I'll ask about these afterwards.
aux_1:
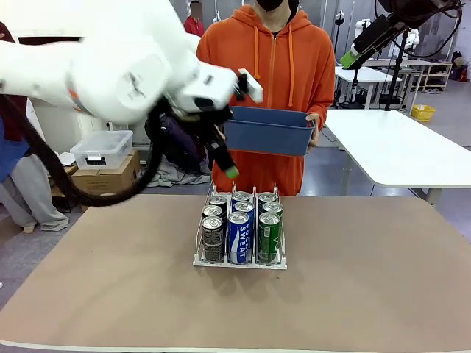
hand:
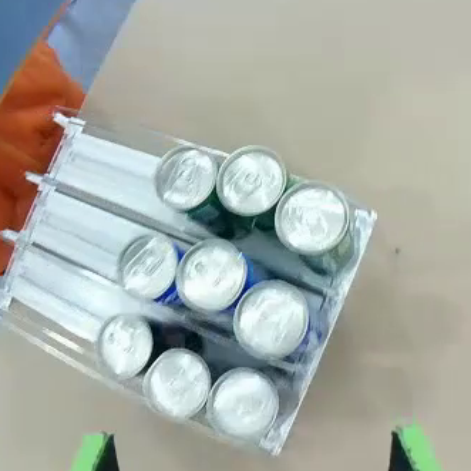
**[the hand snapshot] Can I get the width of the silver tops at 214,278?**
approx. 5.1 cm

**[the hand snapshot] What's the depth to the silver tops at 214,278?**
approx. 36.6 cm

